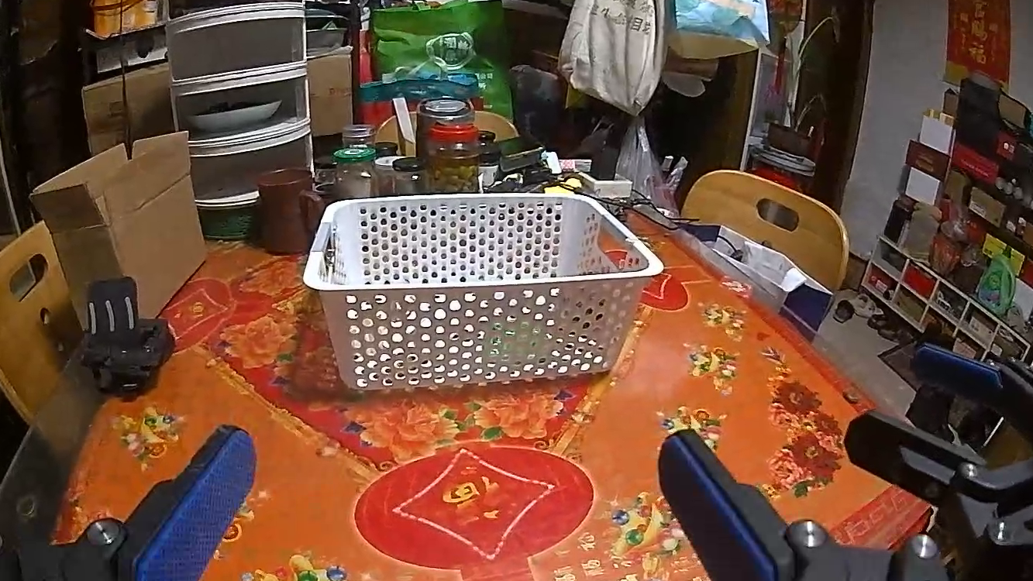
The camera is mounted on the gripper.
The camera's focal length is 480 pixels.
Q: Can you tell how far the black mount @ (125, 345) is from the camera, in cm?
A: 40.1 centimetres
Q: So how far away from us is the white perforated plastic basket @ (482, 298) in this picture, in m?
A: 0.373 metres
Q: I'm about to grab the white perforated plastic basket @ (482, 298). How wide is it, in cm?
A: 27.7 centimetres
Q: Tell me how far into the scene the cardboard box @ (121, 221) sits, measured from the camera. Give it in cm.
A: 44.0 centimetres
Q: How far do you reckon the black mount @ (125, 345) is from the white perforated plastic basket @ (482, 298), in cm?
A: 36.3 centimetres
